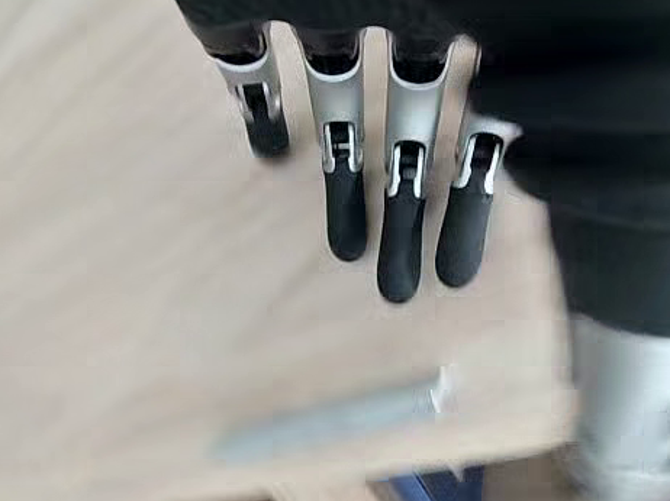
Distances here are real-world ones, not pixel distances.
As the crow flies, the spot at (328,254) to the spot at (313,80) is 3.4 in.
As the crow flies, the spot at (599,372) to the spot at (650,0) is 2.1 in.
As the crow flies, the spot at (531,174) to the spot at (209,39) is 3.4 in.
Relative to the spot at (599,372), the spot at (209,39) is further back by 1.8 in.
The spot at (650,0) lies at roughly 1.6 in from the camera.
